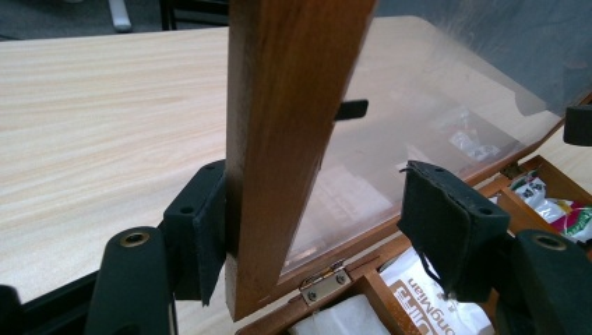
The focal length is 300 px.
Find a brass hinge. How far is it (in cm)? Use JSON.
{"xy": [326, 282], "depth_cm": 13.6}
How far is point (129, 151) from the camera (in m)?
0.218
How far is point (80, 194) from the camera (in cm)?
18.9
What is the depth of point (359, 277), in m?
0.140
